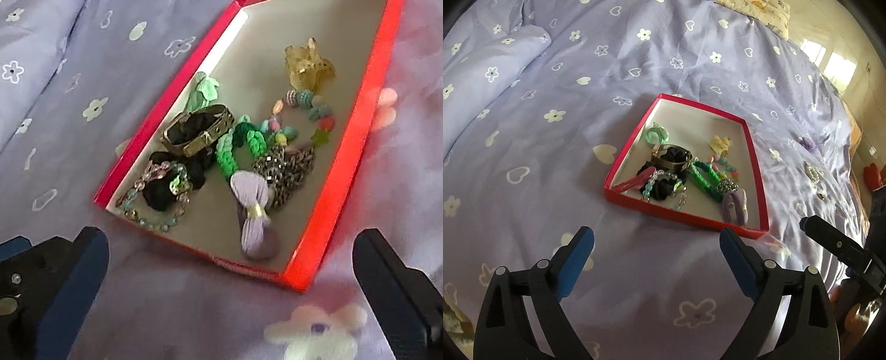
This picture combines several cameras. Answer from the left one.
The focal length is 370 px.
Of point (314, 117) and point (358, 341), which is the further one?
point (314, 117)

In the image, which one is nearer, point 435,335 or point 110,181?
point 435,335

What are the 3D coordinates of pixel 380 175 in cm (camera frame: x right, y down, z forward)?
(8.7, -0.1, 18.6)

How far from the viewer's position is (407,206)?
16.5 cm

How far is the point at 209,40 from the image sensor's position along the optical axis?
38.1 centimetres

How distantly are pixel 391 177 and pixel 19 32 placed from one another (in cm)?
71.0

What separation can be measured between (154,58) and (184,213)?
0.265 metres

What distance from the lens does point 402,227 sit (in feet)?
0.524

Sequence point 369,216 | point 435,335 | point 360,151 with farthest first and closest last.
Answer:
1. point 360,151
2. point 369,216
3. point 435,335

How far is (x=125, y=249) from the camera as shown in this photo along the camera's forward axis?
285 millimetres

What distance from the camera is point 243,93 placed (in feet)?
1.043

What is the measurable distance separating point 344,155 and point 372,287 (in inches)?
3.99

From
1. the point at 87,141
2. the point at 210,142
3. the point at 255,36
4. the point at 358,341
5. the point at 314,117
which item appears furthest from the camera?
the point at 87,141

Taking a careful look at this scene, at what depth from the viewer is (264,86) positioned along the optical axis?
30.6 cm

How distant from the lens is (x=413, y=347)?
0.072 m

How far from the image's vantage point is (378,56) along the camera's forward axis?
0.212 meters

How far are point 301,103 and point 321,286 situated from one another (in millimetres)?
137

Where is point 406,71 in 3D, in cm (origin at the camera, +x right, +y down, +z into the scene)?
(12.7, -7.1, 21.8)

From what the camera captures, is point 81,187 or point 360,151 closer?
point 360,151

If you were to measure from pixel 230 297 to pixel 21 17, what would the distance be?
0.711 meters

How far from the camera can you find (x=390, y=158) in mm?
188

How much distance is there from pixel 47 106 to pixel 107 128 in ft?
0.848

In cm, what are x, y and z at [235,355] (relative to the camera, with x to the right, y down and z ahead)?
(0.6, 7.7, 14.6)
